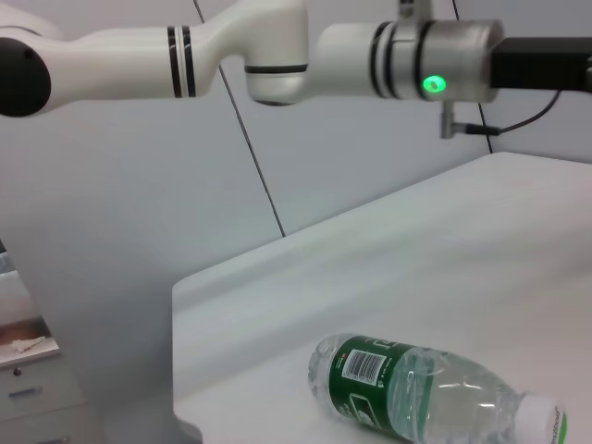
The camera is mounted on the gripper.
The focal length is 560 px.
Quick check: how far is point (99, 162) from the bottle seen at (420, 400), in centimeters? 64.1 cm
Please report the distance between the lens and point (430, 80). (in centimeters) 45.3 cm
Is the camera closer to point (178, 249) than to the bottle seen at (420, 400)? Nope
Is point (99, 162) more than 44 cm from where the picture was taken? Yep
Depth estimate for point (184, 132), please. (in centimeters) 85.8 cm
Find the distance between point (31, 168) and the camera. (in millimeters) 808 mm
